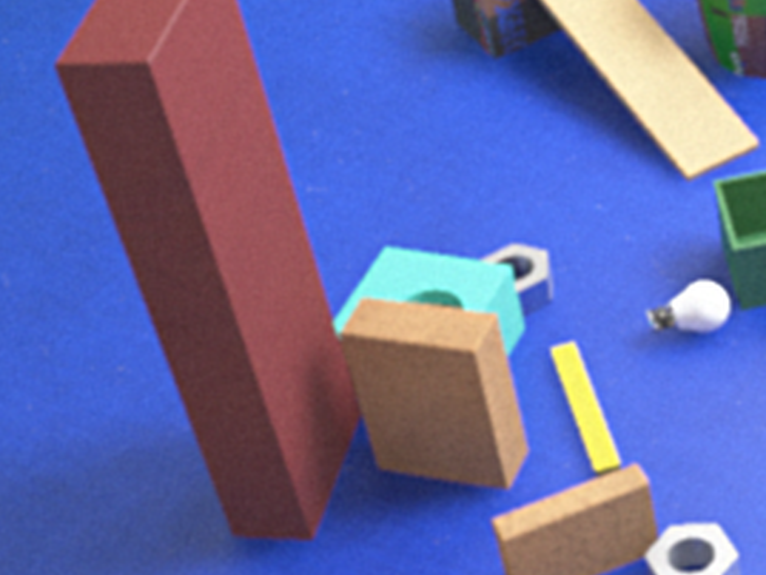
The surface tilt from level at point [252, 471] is 90 deg.
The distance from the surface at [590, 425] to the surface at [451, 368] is 8.6 centimeters.
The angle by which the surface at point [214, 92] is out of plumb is 0 deg.
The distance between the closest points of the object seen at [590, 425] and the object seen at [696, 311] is 3.5 centimeters.
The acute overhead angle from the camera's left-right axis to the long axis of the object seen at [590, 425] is 80 deg.
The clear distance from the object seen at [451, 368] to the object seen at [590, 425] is 2.5 centimeters.
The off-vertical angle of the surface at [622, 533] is 0 deg.
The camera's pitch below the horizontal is 38 deg.
